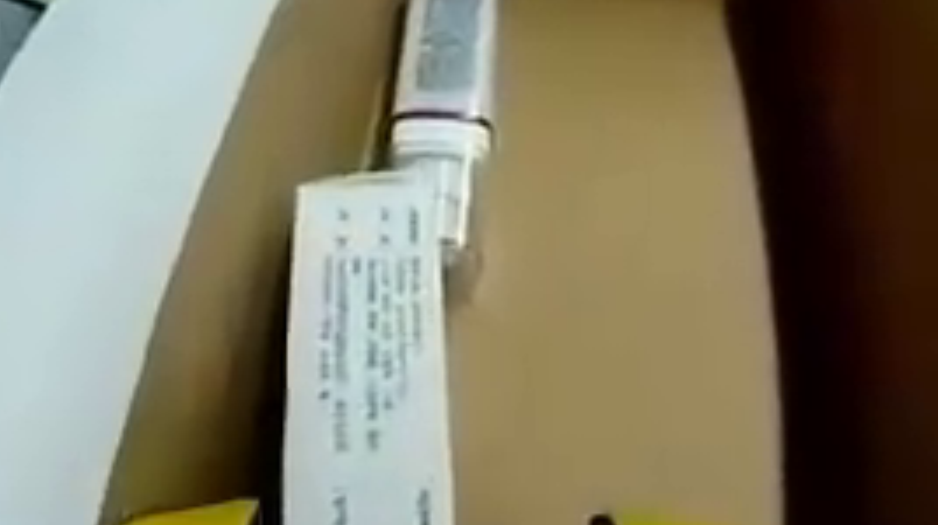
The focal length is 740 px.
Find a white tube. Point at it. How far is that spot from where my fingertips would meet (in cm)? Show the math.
Where the fingertips would meet: pixel (495, 473), depth ≈ 12.8 cm
White tube: pixel (442, 92), depth ≈ 20.5 cm
Forward = object depth − fingertip depth = 20.5 − 12.8 = 7.7 cm
Right of the fingertips ≈ -0.9 cm
Down from the fingertips ≈ -7.7 cm
Straight-line distance = √(forward² + right² + down²) = √(7.7² + (-0.9)² + (-7.7)²) = 10.9 cm
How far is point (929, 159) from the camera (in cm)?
14.9
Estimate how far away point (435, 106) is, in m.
0.202
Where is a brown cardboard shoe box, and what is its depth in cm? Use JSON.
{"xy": [813, 299], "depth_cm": 18.9}
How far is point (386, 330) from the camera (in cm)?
12.4
